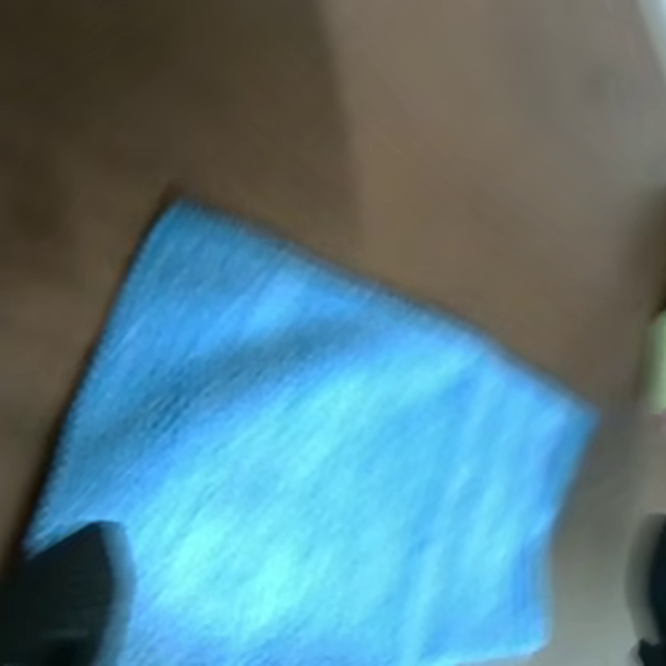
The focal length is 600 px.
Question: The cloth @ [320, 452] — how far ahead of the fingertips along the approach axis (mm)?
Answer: 110 mm

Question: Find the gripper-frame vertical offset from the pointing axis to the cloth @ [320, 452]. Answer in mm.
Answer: Down: 65 mm

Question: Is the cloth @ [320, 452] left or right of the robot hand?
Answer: Left

